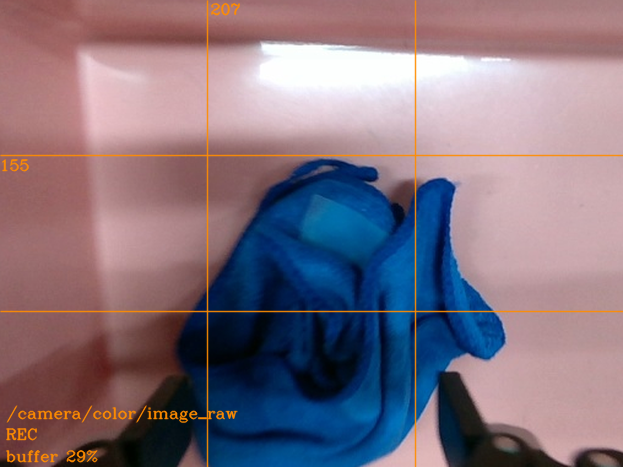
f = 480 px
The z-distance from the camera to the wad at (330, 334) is 7.8 inches.
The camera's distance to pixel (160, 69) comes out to 7.7 inches.
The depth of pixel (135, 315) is 8.9 inches.
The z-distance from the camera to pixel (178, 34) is 7.2 inches.
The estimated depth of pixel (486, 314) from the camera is 8.4 inches.
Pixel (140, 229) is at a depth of 8.4 inches.
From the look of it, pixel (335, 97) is 7.7 inches from the camera.
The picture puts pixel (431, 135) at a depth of 7.9 inches.
